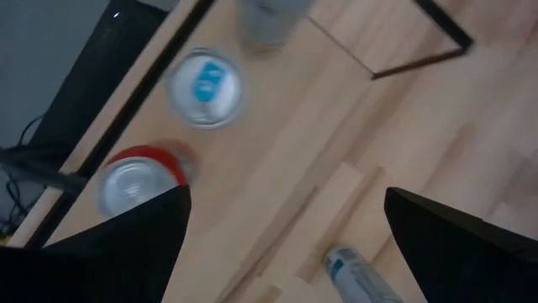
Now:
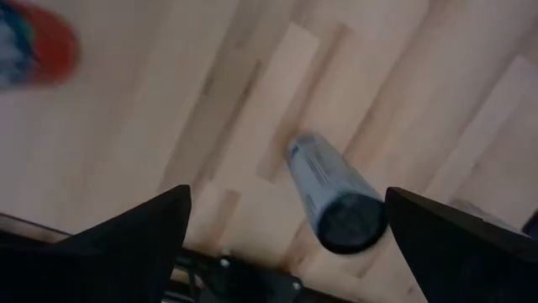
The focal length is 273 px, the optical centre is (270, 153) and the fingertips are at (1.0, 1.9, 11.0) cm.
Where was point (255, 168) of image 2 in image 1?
[296, 270]
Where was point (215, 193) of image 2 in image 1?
[262, 287]
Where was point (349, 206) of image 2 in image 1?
out of view
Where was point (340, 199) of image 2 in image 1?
out of view
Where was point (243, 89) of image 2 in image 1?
[300, 205]
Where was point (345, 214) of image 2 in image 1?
out of view
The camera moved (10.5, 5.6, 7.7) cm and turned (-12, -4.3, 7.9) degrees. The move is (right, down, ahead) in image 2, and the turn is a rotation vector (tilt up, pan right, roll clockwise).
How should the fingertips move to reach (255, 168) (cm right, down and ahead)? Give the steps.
Same point in image 1: (296, 270)
Lens distortion: small
Without the rotation = (296, 270) rotated by (12, 4.3, -7.9) degrees = (326, 202)
Disparity in x = 326 - 255 = 71 px
Pixels from centre = 326 - 270 = 56 px
Depth = (focal length * move right - pixels from centre * move ahead) / disparity = (273 * 10.5 - 56 * 7.7) / 71 = (2866.5 - 431.2) / 71 = 2435.3 / 71 = 34.3 cm
Right of the camera = (x - centre x) * depth / focal length = (255 - 270) * 34.3 / 273 = -1.9 cm
Down from the camera = (y - centre y) * depth / focal length = (168 - 153) * 34.3 / 273 = 1.9 cm
From the fingertips = (right, down, depth) - fingertips = (-1.9, 1.9, 34.3) - (1.0, 1.9, 11.0) = (-2.9, 0.0, 23.3) cm
Between the fingers? no
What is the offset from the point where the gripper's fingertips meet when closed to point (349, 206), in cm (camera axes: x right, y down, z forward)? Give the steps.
Same point in image 1: out of view, so can't triangulate
Estimated depth ≈ 19.2 cm
Right of the camera = (x - centre x) * depth / focal length = (349 - 270) * 19.2 / 273 = 5.6 cm
Down from the camera = (y - centre y) * depth / focal length = (206 - 153) * 19.2 / 273 = 3.7 cm
From the fingertips = (right, down, depth) - fingertips = (5.6, 3.7, 19.2) - (1.0, 1.9, 11.0) = (4.6, 1.8, 8.2) cm
Between the fingers? no
